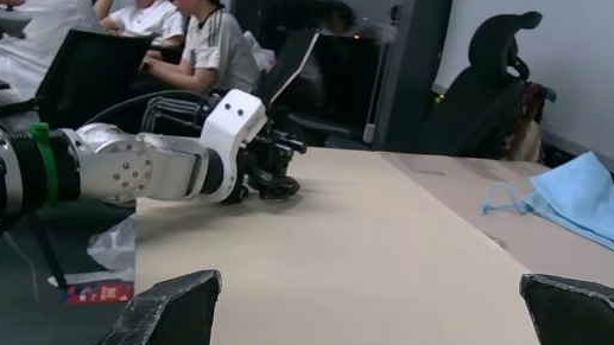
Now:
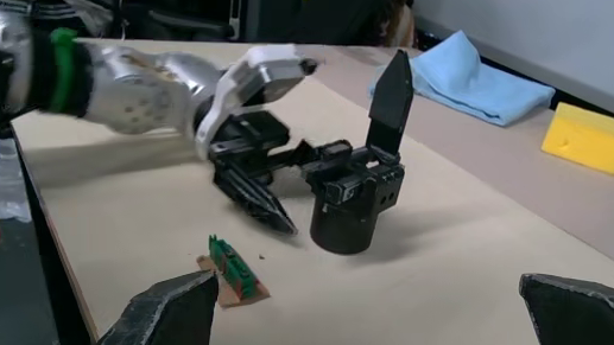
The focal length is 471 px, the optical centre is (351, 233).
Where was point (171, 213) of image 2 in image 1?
[246, 326]
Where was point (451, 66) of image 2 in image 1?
[578, 187]
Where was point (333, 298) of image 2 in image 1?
out of view
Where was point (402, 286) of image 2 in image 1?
out of view
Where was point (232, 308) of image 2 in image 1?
out of view
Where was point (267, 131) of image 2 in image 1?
moved
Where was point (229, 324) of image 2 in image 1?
out of view
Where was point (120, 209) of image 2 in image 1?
hidden
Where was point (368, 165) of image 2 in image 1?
moved
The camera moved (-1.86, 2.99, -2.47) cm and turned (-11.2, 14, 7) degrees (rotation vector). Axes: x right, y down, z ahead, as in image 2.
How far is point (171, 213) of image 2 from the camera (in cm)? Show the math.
Same point in image 1: (246, 326)
Lens distortion: small
Without the rotation = (246, 326) rotated by (11.2, -14, -7) degrees = (127, 257)
Parallax in x = 127 - 171 = -44 px
Pixels from centre = 127 - 351 = -224 px
Depth = (focal length * move right - pixels from centre * move ahead) / parallax = (471 * (-1.86) - (-224) * (-2.47)) / (-44) = (-876.06 - 553.28) / (-44) = -1429.34 / (-44) = 32.5 cm
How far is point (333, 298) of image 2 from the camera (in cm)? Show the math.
Same point in image 1: out of view, so can't triangulate
Estimated depth ~ 29.0 cm
